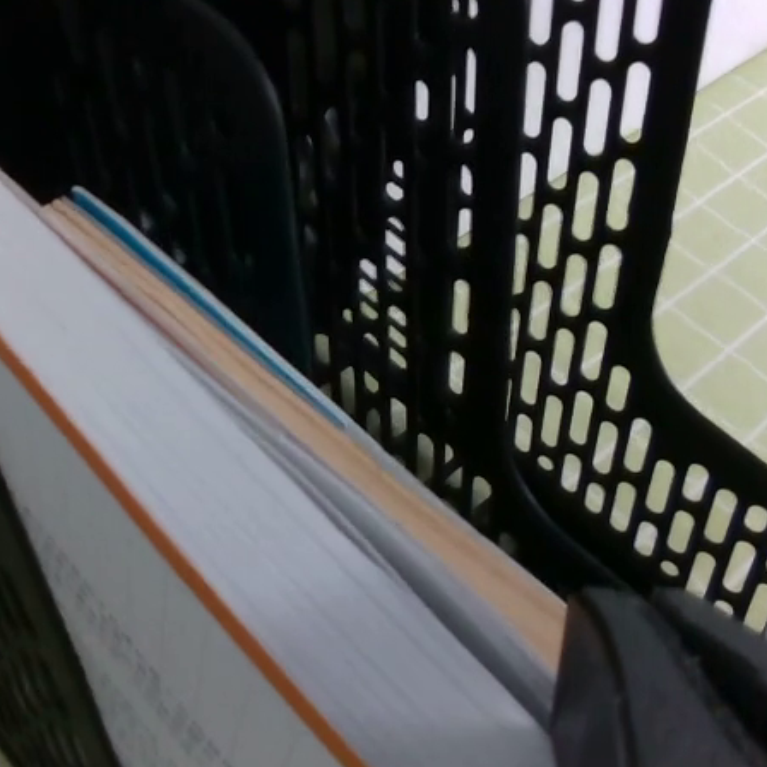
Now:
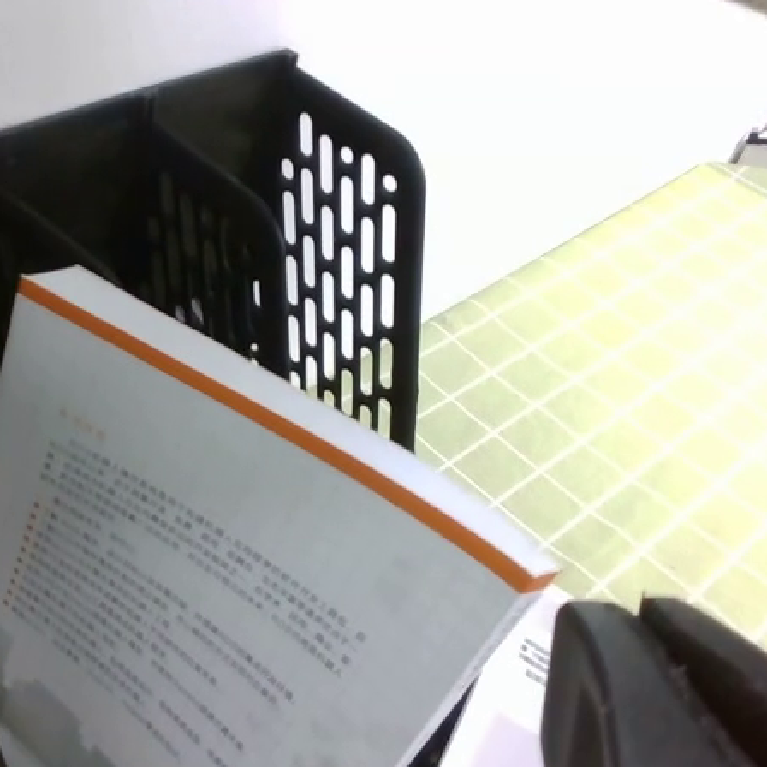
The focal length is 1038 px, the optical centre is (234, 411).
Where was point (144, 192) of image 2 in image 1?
out of view
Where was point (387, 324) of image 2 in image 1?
[627, 131]
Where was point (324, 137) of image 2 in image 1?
out of view
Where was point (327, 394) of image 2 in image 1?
[518, 237]
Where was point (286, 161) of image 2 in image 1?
out of view
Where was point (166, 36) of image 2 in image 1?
out of view
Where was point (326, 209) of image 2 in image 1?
out of view
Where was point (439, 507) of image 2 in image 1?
out of view
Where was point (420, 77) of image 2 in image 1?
out of view
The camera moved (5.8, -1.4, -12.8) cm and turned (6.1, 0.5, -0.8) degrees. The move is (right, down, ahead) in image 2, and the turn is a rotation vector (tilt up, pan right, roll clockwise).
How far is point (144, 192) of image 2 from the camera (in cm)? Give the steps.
Match in image 1: out of view, so can't triangulate
Depth ≈ 47.2 cm
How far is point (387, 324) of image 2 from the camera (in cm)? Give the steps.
Match in image 1: (627, 131)
Lens distortion: small
Without the rotation = (627, 131) rotated by (-6.1, -0.5, 0.8) degrees = (611, 253)
Shift in x = 611 - 387 = 224 px
Pixels from centre = 611 - 234 = 377 px
Depth = (focal length × move right - pixels from centre × move ahead) / shift = (1038 × 5.8 - 377 × (-12.8)) / 224 = (6020.4 - (-4825.6)) / 224 = 10846 / 224 = 48.4 cm
